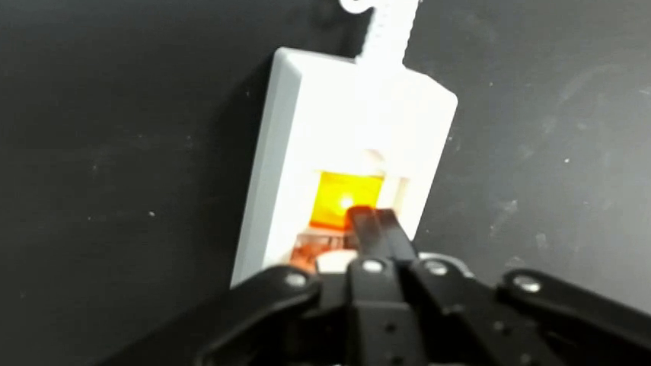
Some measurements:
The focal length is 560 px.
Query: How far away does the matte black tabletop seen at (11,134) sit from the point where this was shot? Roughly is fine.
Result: It's 17 centimeters away.
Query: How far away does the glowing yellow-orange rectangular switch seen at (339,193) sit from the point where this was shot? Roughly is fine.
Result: It's 18 centimeters away.
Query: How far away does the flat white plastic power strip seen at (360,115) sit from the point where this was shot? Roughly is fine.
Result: It's 17 centimeters away.
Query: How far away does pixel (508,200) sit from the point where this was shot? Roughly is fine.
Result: It's 24 centimeters away.
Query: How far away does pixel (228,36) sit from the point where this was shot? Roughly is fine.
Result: It's 18 centimeters away.
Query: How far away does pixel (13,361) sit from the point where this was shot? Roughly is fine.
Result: It's 21 centimeters away.
